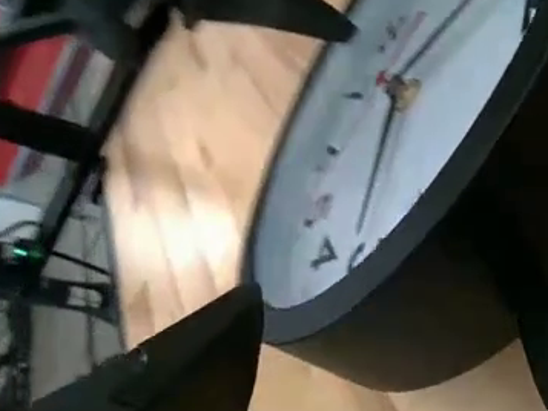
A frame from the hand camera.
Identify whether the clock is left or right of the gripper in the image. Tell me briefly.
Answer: From what I can see, right.
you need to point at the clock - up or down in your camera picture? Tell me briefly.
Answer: Should be up.
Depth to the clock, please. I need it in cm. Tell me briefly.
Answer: Maybe 8.4 cm.
